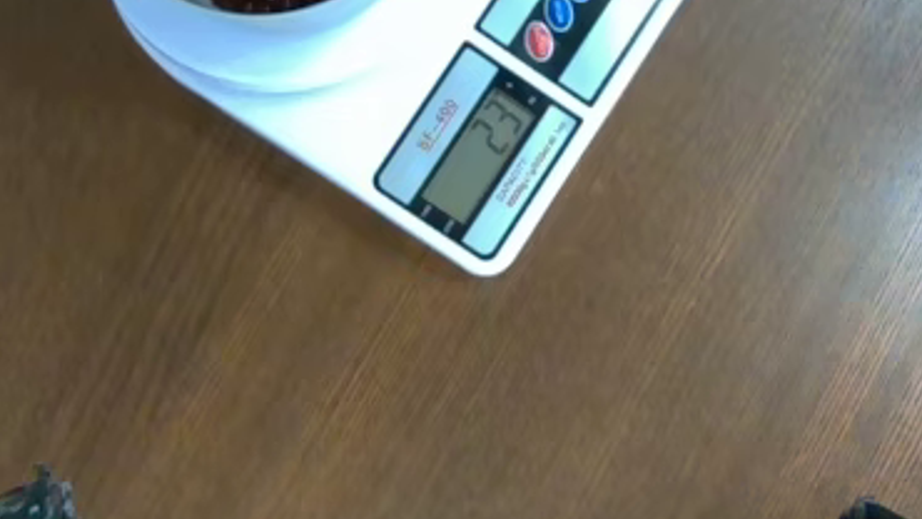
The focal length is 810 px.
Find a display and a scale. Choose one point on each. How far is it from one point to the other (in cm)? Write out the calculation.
Display: at (497, 128), depth ≈ 31.6 cm
Scale: at (507, 36), depth ≈ 31.8 cm
Gap across the image ≈ 3.7 cm
Depth gap = 31.8 − 31.6 = 0.2 cm
Straight-line distance = √(gap across the image² + depth gap²) = √(3.7² + 0.2²) = 3.7 cm
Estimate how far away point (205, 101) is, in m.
0.338
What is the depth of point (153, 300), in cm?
33.0
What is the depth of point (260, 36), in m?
0.276
